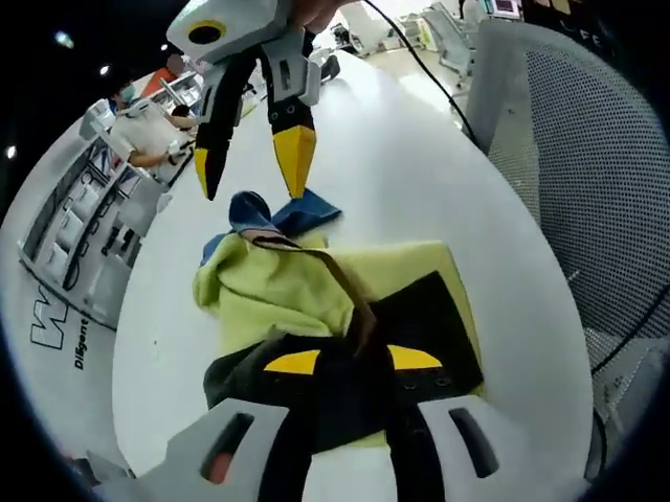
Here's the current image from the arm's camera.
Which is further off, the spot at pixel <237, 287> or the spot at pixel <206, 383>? spot at pixel <237, 287>
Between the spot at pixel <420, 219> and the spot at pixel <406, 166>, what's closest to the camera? spot at pixel <420, 219>
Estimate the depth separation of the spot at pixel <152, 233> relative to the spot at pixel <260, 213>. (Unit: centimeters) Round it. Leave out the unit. 49
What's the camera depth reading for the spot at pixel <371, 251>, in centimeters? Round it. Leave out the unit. 19
